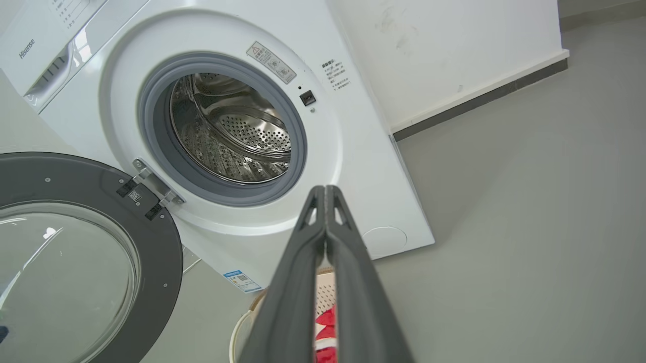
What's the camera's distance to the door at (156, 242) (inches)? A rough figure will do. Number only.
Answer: 21
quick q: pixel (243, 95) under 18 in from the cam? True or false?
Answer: false
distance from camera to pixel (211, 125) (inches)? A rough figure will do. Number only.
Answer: 35
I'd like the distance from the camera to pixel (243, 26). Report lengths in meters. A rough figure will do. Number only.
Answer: 0.38
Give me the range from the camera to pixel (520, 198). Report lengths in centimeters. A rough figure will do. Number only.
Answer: 62
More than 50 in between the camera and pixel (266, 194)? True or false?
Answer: false
